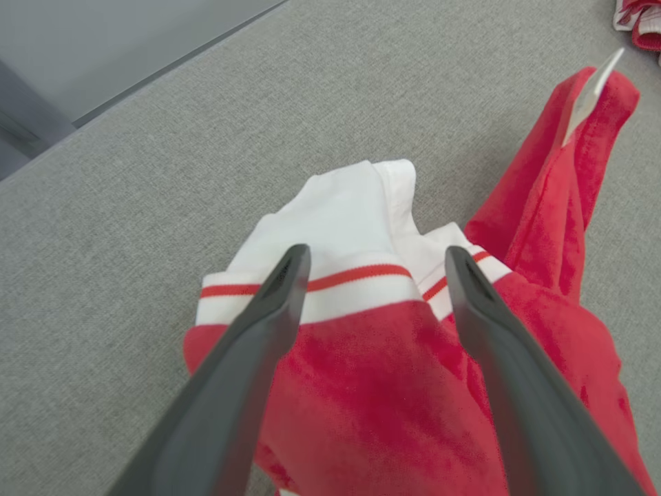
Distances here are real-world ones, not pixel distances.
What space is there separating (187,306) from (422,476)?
128 millimetres

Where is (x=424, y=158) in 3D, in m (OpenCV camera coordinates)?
(0.057, -0.055, 0.199)

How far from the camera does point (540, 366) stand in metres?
0.064

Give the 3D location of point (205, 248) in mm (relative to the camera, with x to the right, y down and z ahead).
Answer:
(-63, 0, 179)

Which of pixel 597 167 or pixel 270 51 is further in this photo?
pixel 270 51

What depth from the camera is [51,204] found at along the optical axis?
18.6 centimetres

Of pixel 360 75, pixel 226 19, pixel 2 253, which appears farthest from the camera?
pixel 226 19

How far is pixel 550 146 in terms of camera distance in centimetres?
14.4

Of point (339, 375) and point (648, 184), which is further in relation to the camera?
point (648, 184)

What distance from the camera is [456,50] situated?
0.733 ft

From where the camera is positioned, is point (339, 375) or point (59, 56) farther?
point (59, 56)

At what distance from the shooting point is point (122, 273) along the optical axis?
17.4 cm

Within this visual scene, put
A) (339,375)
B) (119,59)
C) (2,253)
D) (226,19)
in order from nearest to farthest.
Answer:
(339,375), (2,253), (119,59), (226,19)

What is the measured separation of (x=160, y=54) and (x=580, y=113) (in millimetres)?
543

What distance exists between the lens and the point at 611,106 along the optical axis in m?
0.147

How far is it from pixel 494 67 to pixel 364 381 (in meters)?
0.233

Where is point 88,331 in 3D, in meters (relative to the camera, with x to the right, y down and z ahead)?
(-0.112, 0.038, 0.166)

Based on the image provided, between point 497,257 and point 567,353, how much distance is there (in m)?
0.054

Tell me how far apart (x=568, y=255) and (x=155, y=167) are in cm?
21.5

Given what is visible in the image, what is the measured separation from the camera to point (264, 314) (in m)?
0.079

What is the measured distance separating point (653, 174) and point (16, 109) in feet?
2.088

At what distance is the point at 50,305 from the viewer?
0.555ft

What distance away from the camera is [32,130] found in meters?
0.439
